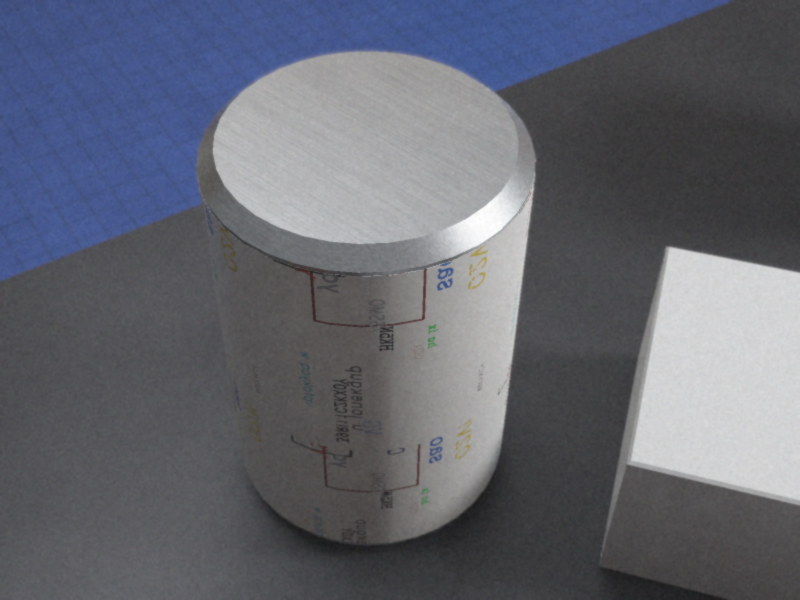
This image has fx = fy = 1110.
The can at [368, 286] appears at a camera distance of 0.22 meters.
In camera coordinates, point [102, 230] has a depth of 1.41 meters.
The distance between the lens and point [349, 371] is 0.24 meters.
